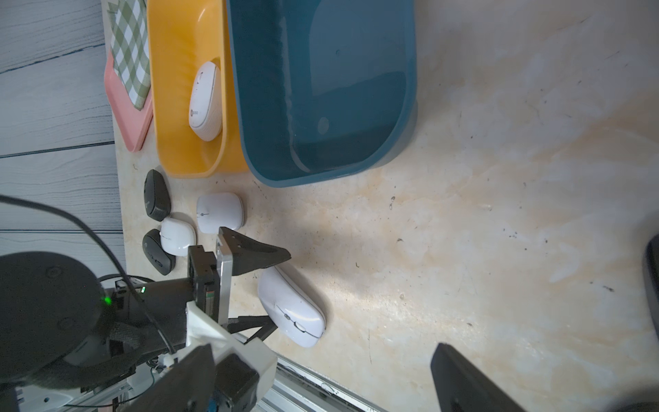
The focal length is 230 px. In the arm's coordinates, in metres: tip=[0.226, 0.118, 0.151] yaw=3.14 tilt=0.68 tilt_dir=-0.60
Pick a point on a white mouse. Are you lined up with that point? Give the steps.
White mouse: at (296, 315)
Spot straight below the gripper: (411, 264)
Gap right in the image ≈ -0.125 m
Gap up in the image ≈ -0.076 m
Image right, in the arm's axes = (cos(yaw), sin(yaw)) = (cos(3.14), sin(3.14)) = (-1.000, 0.002)
Image up, in the arm's axes = (-sin(yaw), cos(yaw)) = (-0.002, -1.000)
Move = gap right × image right + gap up × image up = -0.125 × (-1.000, 0.002) + (-0.076) × (-0.002, -1.000) = (0.125, 0.076) m
New position = tip + move = (0.226, 0.118) + (0.125, 0.076) = (0.351, 0.194) m
Length of the move = √(0.125² + 0.076²) = 0.146 m
Lined up (within 0.02 m)? 0.146 ≥ 0.02, so no
